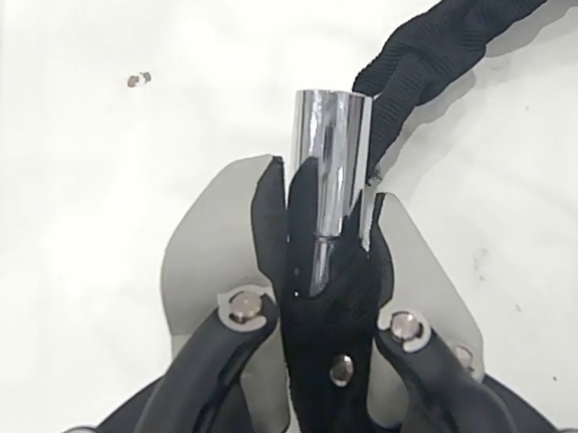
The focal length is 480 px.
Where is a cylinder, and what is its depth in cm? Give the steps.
Position in the image: (331, 121)
Edge pixels: (326, 283), (332, 90)
Apparent span = sqrt((332 - 326)^2 + (283 - 90)^2) = 193 px
Physical span: about 5.0 cm
Distance from the camera = focal length * physical span / apparent span = 480 * 5.0 / 193 = 12.4 cm
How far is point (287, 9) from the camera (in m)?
0.179
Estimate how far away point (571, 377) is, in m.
0.121
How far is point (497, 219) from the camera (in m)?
0.139
